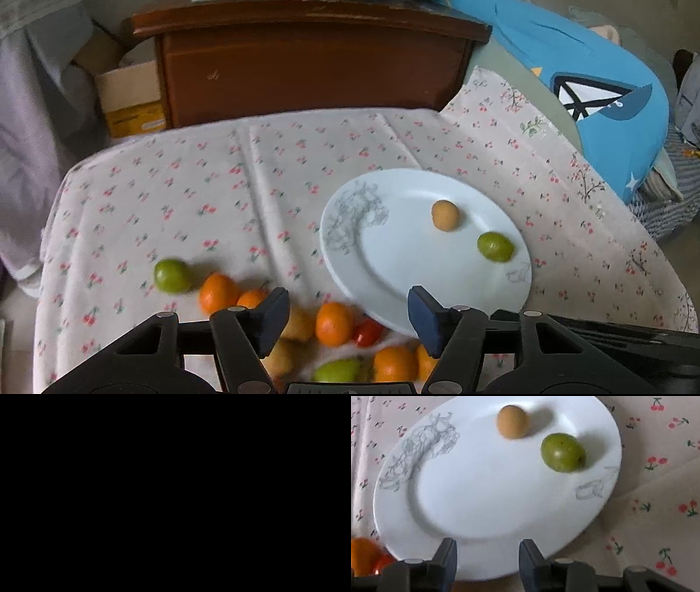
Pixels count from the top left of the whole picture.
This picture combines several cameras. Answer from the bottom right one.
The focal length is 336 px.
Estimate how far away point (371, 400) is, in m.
0.419
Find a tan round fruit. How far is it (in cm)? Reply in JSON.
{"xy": [513, 421], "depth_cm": 26.8}
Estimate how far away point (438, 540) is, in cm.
22.7
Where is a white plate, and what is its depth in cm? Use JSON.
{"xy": [444, 499], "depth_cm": 25.8}
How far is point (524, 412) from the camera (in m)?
0.274
